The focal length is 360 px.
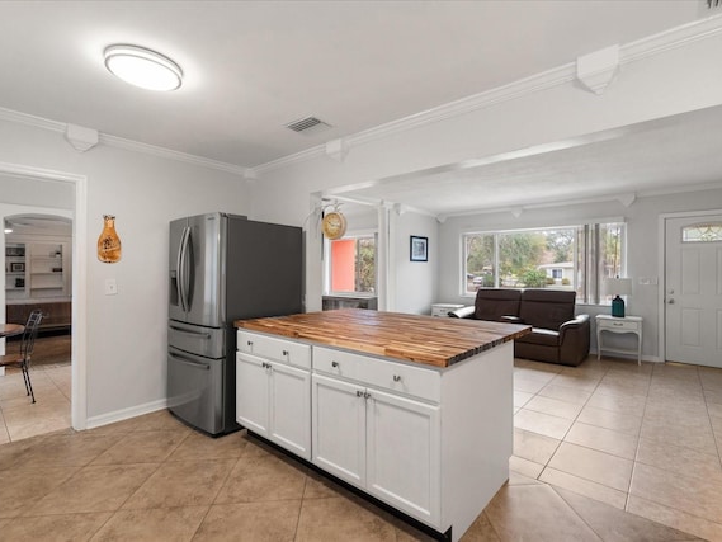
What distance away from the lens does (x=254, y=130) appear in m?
2.94

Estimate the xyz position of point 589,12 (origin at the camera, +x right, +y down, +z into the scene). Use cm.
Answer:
(99, -112, 151)

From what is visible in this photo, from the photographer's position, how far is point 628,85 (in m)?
1.74

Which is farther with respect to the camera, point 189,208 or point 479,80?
point 189,208

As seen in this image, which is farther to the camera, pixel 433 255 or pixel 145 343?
pixel 433 255

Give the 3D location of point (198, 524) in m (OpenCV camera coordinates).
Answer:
(-0.83, 1.30, 1.90)

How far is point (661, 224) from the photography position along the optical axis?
4.86 metres

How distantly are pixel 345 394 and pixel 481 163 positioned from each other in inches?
66.3

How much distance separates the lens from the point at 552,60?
6.10ft

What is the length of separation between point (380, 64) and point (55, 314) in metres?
8.30

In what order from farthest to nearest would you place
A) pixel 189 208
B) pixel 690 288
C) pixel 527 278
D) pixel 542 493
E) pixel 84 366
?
pixel 527 278 > pixel 690 288 > pixel 189 208 > pixel 84 366 > pixel 542 493

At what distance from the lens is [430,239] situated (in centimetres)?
707

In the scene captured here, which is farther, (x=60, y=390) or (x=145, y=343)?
(x=60, y=390)

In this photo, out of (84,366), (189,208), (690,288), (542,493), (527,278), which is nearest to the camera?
(542,493)

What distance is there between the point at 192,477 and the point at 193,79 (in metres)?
2.44

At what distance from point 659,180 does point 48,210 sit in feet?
26.3

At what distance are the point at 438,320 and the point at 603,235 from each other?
4270 mm

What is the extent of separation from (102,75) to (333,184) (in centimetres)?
166

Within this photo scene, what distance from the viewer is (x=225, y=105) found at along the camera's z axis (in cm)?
253

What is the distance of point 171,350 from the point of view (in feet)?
11.0

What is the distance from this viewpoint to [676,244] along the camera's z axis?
4.77 m

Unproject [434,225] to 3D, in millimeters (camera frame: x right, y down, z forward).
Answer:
(1491, -918, 7176)

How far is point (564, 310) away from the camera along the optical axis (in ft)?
17.6
